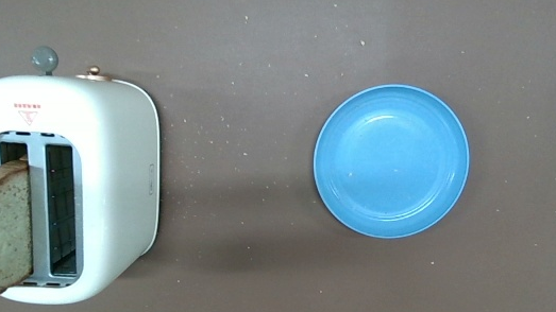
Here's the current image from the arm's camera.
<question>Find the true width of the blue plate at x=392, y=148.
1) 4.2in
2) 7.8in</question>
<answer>2</answer>
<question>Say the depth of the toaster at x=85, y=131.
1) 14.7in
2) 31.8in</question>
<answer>1</answer>
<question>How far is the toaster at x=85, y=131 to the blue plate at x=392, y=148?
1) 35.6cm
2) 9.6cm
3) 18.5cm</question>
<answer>1</answer>
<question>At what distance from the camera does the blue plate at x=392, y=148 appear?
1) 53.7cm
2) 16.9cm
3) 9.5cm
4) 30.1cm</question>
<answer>1</answer>
